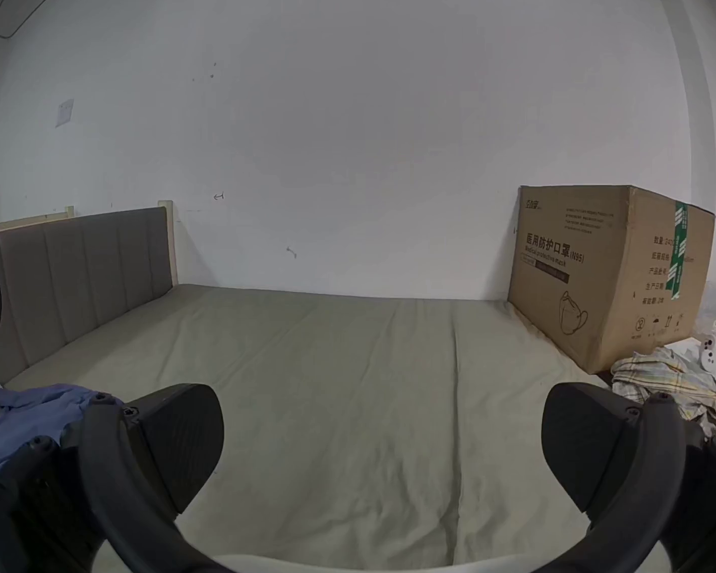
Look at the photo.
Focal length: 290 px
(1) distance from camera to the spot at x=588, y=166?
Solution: Approximately 90.9 cm.
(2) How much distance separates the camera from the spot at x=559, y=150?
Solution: Approximately 91.3 cm.
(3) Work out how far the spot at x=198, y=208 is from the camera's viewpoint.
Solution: Approximately 109.8 cm.
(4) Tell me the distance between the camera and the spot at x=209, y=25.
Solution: Approximately 82.6 cm.
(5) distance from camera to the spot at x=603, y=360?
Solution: Approximately 55.7 cm.
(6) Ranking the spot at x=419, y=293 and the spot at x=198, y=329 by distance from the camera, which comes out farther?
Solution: The spot at x=419, y=293.
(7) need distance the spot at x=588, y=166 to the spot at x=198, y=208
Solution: Approximately 173.7 cm.
